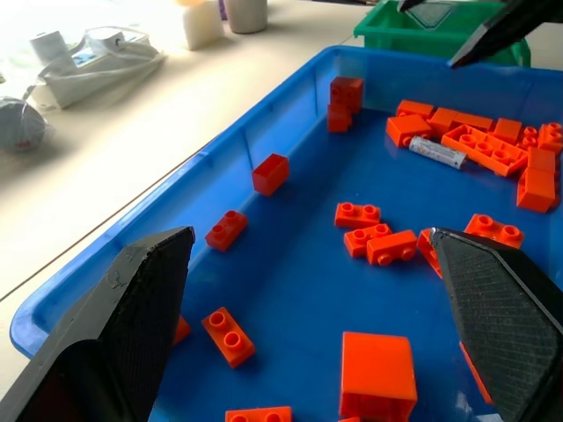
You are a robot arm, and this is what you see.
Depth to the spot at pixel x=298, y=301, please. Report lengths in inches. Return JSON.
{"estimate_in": 8.2}
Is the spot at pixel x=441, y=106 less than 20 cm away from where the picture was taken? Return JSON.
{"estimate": false}
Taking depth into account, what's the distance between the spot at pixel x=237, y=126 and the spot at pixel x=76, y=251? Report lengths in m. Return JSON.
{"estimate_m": 0.147}
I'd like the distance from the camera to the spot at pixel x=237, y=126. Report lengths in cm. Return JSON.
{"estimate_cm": 24.9}
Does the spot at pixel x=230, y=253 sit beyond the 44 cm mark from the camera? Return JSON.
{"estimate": false}
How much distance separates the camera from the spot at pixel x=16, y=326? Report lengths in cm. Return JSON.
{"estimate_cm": 14.8}
